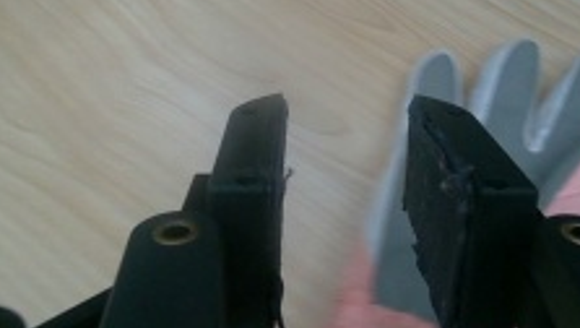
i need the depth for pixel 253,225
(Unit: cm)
7.6 cm
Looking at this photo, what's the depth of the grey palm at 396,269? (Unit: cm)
19.6 cm
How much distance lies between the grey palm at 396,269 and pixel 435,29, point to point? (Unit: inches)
5.6 in
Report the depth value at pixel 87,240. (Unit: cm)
23.2 cm
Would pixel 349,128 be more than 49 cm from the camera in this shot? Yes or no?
no
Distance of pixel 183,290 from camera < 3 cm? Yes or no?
no
